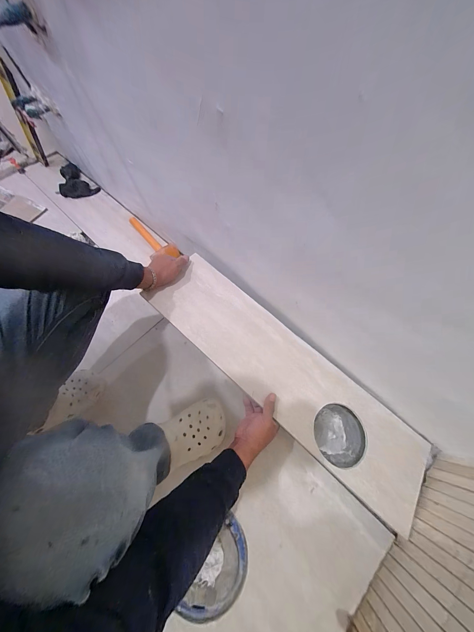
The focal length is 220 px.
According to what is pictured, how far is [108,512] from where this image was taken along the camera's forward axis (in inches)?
6.49

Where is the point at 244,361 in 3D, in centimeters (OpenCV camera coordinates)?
(1.7, 10.7, 52.2)

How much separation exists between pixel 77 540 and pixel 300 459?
0.50m

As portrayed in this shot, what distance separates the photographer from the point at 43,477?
0.505 feet

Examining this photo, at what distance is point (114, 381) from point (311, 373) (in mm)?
531

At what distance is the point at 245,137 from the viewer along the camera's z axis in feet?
0.98

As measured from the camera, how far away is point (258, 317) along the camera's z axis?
58.0 cm

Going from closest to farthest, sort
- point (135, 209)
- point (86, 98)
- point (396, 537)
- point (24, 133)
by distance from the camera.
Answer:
point (396, 537) → point (86, 98) → point (135, 209) → point (24, 133)

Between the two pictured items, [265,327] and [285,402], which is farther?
[265,327]

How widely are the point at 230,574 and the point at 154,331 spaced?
1.971ft

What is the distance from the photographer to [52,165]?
116.7cm

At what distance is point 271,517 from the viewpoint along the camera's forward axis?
496mm

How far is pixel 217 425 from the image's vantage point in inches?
20.21

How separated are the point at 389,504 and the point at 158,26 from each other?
2.840ft

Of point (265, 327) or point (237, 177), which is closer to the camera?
point (237, 177)

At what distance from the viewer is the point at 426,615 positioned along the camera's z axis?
33.5 centimetres

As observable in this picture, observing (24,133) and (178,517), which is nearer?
(178,517)

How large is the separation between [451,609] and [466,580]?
46 mm

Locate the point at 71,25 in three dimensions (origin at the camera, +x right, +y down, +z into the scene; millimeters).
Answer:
(-305, -534, 409)

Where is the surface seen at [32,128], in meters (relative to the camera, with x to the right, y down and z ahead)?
(-0.893, -0.820, 0.972)

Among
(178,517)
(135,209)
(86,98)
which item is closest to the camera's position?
(178,517)

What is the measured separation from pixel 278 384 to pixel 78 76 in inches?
32.78

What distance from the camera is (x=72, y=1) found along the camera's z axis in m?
0.37
